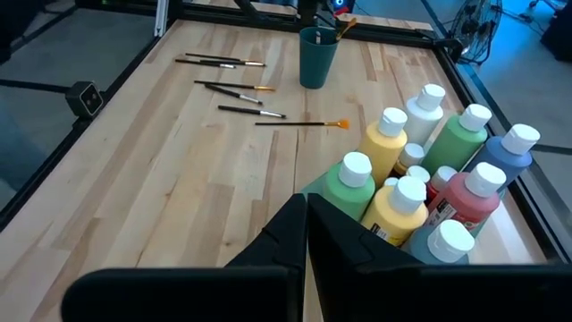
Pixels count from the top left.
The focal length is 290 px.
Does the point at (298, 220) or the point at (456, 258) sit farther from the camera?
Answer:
The point at (456, 258)
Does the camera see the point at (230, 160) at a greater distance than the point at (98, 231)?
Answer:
Yes
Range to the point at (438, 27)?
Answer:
306.8 cm
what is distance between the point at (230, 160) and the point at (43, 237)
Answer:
26.0 cm
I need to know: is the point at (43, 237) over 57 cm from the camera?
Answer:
No
